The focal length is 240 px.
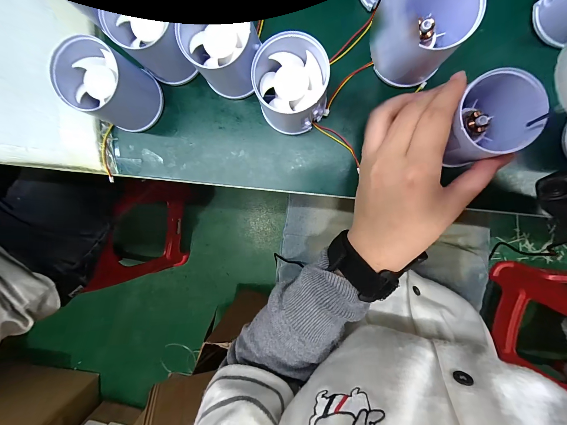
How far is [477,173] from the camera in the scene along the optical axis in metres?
0.17

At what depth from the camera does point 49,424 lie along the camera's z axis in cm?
92.7

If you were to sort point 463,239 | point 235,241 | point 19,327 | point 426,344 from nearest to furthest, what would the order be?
1. point 426,344
2. point 463,239
3. point 19,327
4. point 235,241

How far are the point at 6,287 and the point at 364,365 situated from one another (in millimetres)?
547

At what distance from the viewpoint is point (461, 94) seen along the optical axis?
15.1 centimetres

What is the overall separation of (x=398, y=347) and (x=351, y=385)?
56 millimetres

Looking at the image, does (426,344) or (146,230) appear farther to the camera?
(146,230)

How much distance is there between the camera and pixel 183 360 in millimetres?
1084

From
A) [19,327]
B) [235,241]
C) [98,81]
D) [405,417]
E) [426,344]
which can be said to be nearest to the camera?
[405,417]

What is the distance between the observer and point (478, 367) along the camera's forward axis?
0.629 feet

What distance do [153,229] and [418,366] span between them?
0.86 meters

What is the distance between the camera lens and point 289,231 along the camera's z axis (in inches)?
17.31

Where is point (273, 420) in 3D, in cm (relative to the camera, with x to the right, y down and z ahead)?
(-0.8, 16.1, 18.8)

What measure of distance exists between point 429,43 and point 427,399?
258 millimetres

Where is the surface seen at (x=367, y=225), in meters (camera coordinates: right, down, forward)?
(0.063, 0.010, 0.182)

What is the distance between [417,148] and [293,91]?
9.1 centimetres

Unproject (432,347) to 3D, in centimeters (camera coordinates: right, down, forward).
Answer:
(13.2, 11.9, 21.5)

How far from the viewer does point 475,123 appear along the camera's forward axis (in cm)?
16.9

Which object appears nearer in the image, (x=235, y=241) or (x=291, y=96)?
(x=291, y=96)

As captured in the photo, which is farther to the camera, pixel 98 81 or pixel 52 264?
pixel 52 264

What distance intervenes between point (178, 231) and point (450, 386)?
2.843ft

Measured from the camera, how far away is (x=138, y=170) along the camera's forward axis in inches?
8.75

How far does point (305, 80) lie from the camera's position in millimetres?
171
